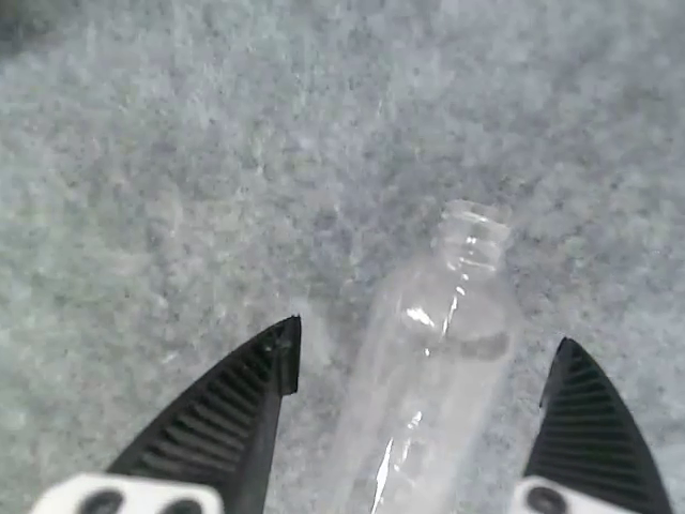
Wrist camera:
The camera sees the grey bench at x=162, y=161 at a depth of 141mm.
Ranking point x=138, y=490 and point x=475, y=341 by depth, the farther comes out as point x=475, y=341.
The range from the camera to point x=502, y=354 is 171mm.
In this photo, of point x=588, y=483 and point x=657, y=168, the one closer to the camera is point x=588, y=483.
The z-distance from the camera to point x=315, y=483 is 191mm.
